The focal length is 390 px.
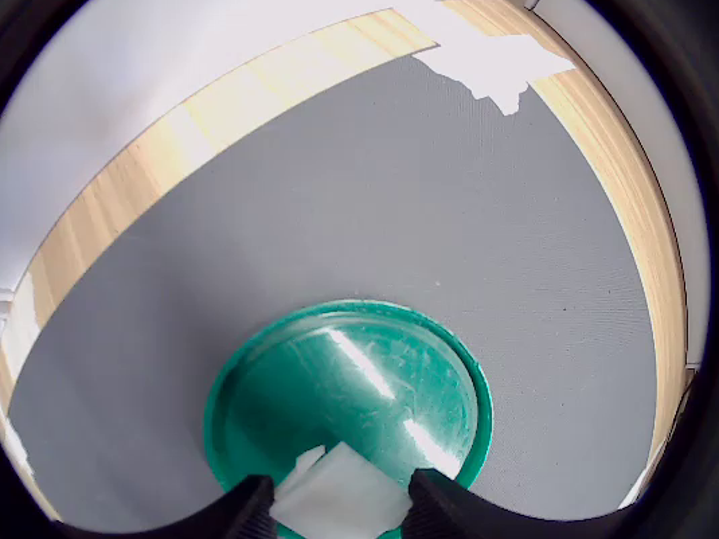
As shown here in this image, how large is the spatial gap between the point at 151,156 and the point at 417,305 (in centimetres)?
10.2

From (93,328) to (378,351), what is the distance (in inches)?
3.81

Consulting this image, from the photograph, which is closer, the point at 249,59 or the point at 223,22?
the point at 223,22

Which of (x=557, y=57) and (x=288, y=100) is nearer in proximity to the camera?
(x=288, y=100)

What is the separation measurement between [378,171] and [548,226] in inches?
2.62

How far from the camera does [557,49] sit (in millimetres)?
146

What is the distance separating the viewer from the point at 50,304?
0.095 m

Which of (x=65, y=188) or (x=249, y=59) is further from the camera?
(x=249, y=59)

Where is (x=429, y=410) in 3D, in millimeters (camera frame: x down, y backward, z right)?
(41, -104, 21)

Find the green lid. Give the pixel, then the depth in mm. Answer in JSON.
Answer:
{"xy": [347, 389], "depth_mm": 102}

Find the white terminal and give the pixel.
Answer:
(336,496)

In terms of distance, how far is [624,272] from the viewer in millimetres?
126

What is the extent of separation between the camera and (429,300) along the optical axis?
0.112 m

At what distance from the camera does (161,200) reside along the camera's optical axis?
0.107m

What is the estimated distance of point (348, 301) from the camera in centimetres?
10.3

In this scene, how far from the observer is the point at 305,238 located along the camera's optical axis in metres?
0.110

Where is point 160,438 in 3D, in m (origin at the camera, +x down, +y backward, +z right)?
(0.056, -0.095, -0.064)

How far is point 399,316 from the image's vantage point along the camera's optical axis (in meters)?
0.104

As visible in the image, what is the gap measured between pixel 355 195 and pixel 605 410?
0.146 metres
